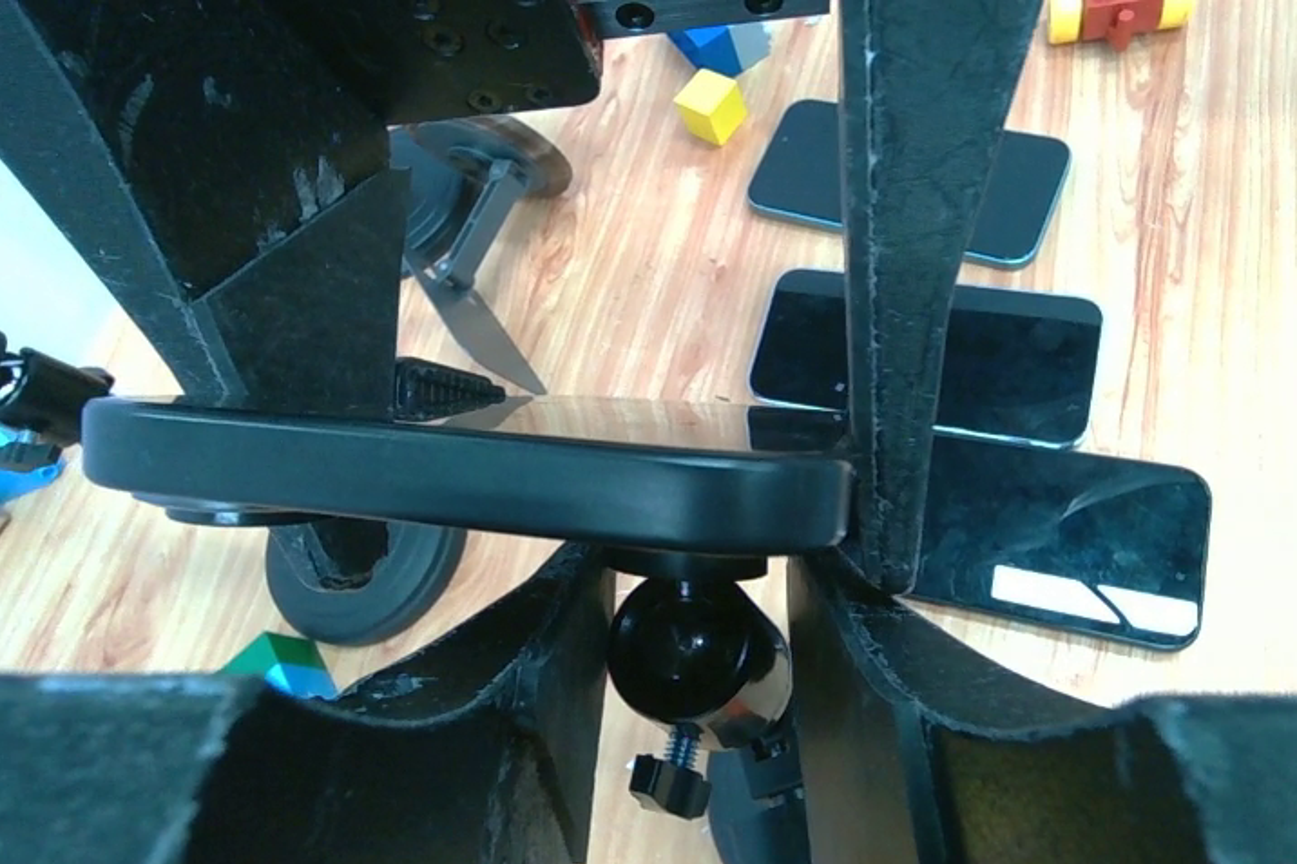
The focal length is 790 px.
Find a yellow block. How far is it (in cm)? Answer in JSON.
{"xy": [712, 107], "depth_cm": 41.3}
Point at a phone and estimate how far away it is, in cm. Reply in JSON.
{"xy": [797, 180], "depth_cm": 39.9}
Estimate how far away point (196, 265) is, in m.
0.089
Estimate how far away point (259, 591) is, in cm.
41.1
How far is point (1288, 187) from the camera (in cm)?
33.2
